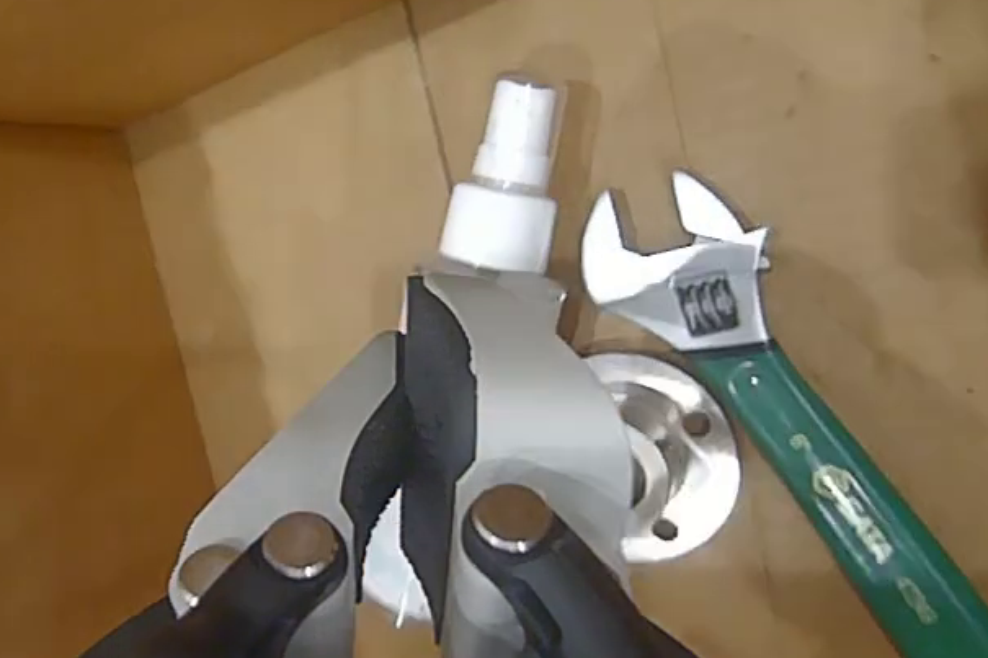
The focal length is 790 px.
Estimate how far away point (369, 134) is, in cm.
21.7
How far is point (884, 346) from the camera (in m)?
0.168
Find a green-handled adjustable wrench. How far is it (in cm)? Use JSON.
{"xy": [701, 297], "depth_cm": 17.7}
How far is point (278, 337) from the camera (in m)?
0.246
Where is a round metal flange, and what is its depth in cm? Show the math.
Pixel: (686, 466)
Edge pixels: (652, 356), (689, 552)
Span in the image = √((689 - 652)² + (552 - 356)²) = 199 px
True span ≈ 4.9 cm
Distance = focal length × true span / span in the image = 790 × 4.9 / 199 = 19.5 cm
